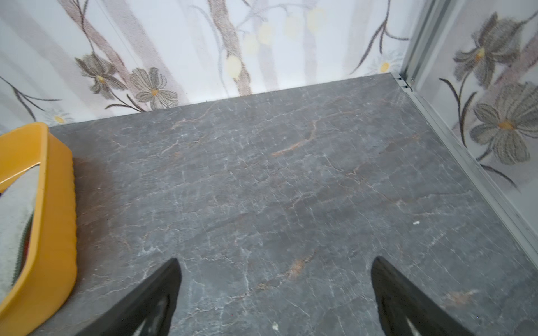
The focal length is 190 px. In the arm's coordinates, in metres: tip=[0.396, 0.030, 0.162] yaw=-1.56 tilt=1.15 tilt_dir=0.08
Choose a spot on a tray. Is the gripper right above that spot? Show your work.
Tray: at (57, 204)
Spot straight below the gripper: (294, 301)
Error right in the picture ≈ -0.317 m
Error up in the picture ≈ 0.100 m
Picture right, in the arm's axes = (cos(yaw), sin(yaw)) = (cos(-1.56), sin(-1.56)) = (0.011, -1.000)
Picture up, in the arm's axes = (-sin(yaw), cos(yaw)) = (1.000, 0.011)
Move = error right * picture right + error up * picture up = -0.317 * (0.011, -1.000) + 0.100 * (1.000, 0.011) = (0.097, 0.318) m
Goal = tip + move = (0.396, 0.030) + (0.097, 0.318) = (0.493, 0.348) m
Distance to move = sqrt(0.097^2 + 0.318^2) = 0.332 m
Lined up (within 0.02 m)? 0.332 >= 0.02, so no
